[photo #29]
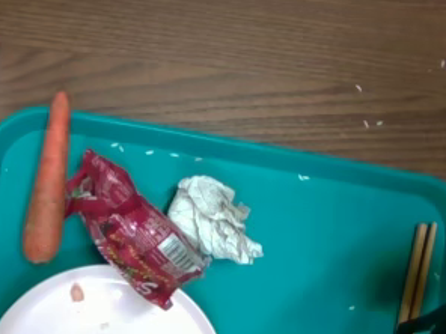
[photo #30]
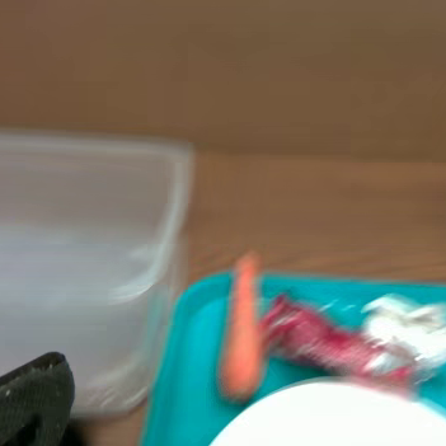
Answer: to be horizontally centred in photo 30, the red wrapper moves left.
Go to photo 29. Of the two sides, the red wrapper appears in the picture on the left.
